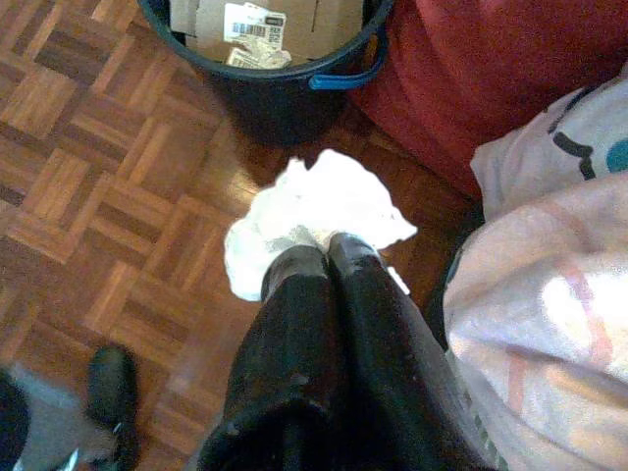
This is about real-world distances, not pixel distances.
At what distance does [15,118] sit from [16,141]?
0.044 m

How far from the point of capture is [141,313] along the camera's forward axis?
655 millimetres

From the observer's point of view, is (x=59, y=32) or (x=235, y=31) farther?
(x=59, y=32)

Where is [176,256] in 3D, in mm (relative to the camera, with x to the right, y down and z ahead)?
(-231, 43, 672)

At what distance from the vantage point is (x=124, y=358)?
25.00 inches

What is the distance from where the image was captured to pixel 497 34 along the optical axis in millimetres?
383

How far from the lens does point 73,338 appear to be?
2.112ft

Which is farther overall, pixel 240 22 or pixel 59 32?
pixel 59 32

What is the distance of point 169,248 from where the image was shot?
2.209ft

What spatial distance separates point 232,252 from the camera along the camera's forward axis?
0.107m

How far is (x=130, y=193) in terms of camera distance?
683 mm

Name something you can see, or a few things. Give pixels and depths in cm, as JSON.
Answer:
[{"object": "printed label", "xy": [254, 19], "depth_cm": 56.5}, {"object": "crumpled white tissue", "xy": [309, 210], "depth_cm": 10.5}, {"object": "black shoe", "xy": [110, 388], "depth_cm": 61.5}]

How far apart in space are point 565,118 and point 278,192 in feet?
1.184

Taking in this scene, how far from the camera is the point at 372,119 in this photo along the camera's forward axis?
650 mm

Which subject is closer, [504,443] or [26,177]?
[504,443]

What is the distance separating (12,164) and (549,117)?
80.9 cm

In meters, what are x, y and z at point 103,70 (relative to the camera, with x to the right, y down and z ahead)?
(-0.378, -0.296, 0.711)

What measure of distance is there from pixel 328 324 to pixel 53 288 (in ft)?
2.422
